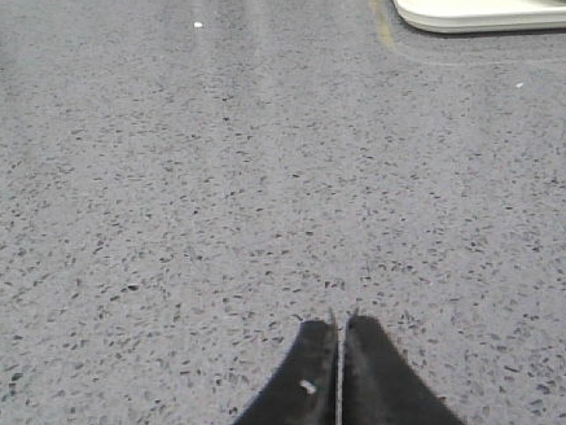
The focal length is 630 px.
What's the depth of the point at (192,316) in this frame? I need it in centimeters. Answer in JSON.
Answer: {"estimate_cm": 19.4}
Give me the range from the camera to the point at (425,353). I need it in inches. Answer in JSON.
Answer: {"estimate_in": 6.8}
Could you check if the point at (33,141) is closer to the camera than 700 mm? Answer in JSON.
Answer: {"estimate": true}
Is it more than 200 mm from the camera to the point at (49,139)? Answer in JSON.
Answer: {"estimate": true}
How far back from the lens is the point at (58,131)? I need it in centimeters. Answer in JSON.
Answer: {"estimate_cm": 30.7}
